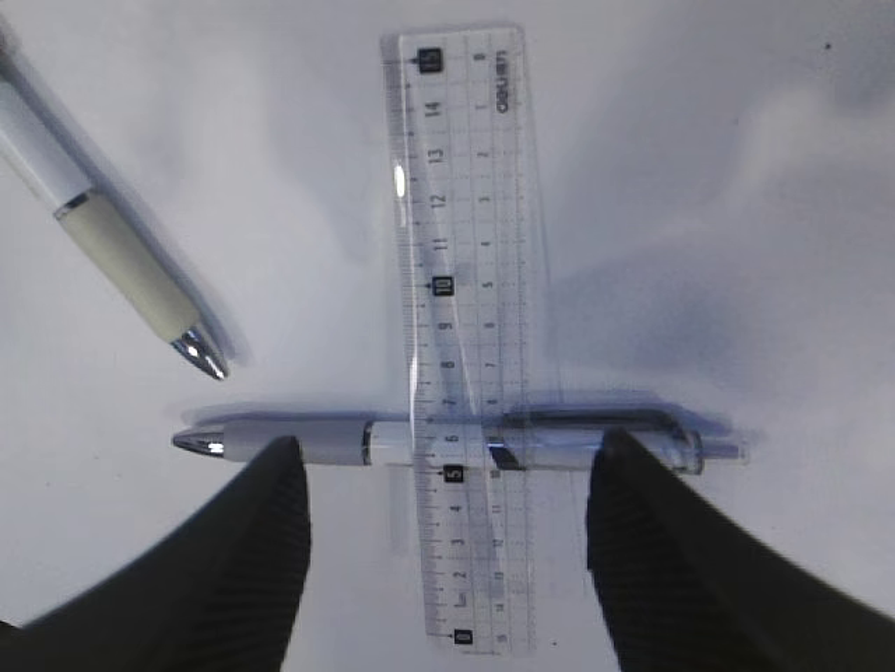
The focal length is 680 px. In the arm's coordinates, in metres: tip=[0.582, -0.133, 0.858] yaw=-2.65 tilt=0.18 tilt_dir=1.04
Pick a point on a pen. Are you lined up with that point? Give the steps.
Pen: pixel (60, 182)
Spot straight below the gripper: (473, 302)
Error right in the image ≈ -0.097 m
Error up in the image ≈ 0.026 m
Image right, in the arm's axes = (cos(yaw), sin(yaw)) = (cos(-2.65), sin(-2.65)) = (-0.882, -0.472)
Image up, in the arm's axes = (-sin(yaw), cos(yaw)) = (0.472, -0.882)
Move = error right * image right + error up * image up = -0.097 * (-0.882, -0.472) + 0.026 * (0.472, -0.882) = (0.098, 0.023) m
Goal = tip + move = (0.582, -0.133) + (0.098, 0.023) = (0.680, -0.110) m
Length of the move = sqrt(0.098^2 + 0.023^2) = 0.101 m
Lined up (within 0.02 m)? 0.101 >= 0.02, so no
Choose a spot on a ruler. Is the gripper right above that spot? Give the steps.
Ruler: pixel (457, 97)
Spot straight below the gripper: (473, 302)
Error right in the image ≈ -0.005 m
Error up in the image ≈ 0.047 m
Image right, in the arm's axes = (cos(yaw), sin(yaw)) = (cos(-2.65), sin(-2.65)) = (-0.882, -0.472)
Image up, in the arm's axes = (-sin(yaw), cos(yaw)) = (0.472, -0.882)
Move = error right * image right + error up * image up = -0.005 * (-0.882, -0.472) + 0.047 * (0.472, -0.882) = (0.027, -0.039) m
Goal = tip + move = (0.582, -0.133) + (0.027, -0.039) = (0.609, -0.172) m
Length of the move = sqrt(0.027^2 + (-0.039)^2) = 0.047 m
Lined up (within 0.02 m)? 0.047 >= 0.02, so no
